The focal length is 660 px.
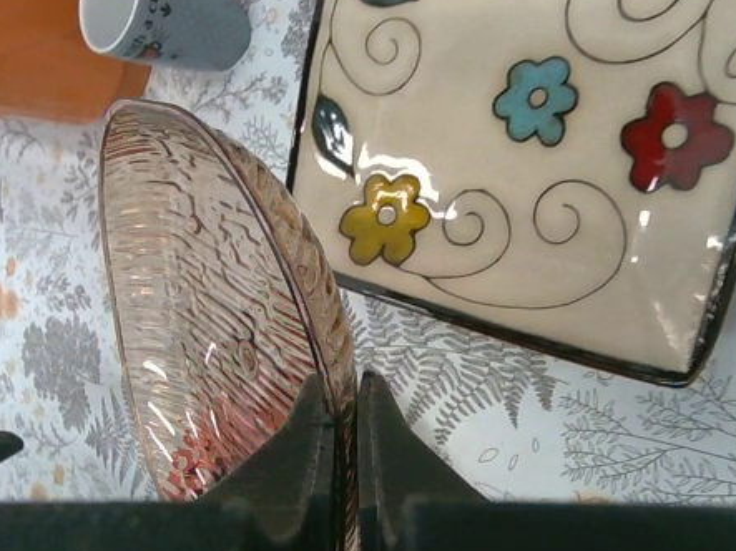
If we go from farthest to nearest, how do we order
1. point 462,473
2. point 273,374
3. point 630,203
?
point 462,473, point 630,203, point 273,374

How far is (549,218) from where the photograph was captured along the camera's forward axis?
26.1cm

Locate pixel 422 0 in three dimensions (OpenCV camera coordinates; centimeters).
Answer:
(2.5, -12.4, 30.0)

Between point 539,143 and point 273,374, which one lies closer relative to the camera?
point 273,374

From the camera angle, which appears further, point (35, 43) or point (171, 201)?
point (35, 43)

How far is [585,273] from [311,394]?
0.515 ft

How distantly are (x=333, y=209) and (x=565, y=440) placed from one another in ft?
0.511

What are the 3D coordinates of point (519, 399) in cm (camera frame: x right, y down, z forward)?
(7.2, 5.9, 31.0)

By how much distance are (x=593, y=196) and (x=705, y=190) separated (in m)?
0.040

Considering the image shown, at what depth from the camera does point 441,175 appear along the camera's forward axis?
0.293m

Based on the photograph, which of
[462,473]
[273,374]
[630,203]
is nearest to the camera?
[273,374]

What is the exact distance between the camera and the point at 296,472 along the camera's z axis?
3.42 inches

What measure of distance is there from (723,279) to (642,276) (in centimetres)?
2.7

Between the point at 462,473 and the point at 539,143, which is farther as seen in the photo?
the point at 462,473

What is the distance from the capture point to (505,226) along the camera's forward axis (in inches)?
10.72

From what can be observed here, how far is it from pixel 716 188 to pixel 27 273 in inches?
24.39

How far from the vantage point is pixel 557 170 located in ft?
0.853

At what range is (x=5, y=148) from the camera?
670 millimetres

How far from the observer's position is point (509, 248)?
270 mm

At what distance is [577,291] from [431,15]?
14.1cm

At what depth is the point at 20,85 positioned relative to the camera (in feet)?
1.445

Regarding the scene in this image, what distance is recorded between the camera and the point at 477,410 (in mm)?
323

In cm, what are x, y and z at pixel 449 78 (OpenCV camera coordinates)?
(3.6, -8.6, 29.1)
